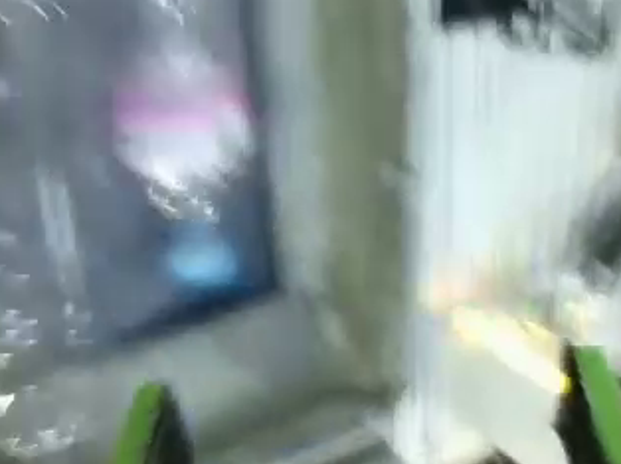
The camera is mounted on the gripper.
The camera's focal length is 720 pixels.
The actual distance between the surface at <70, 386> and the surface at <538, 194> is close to 50.9 centimetres.
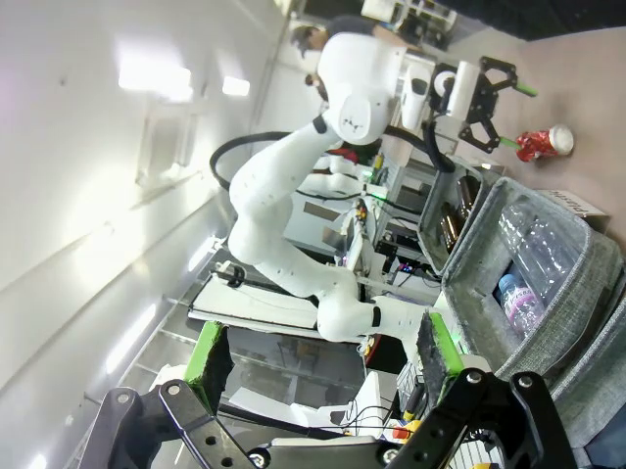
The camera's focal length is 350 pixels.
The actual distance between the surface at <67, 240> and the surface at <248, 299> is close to 228.4 centimetres.
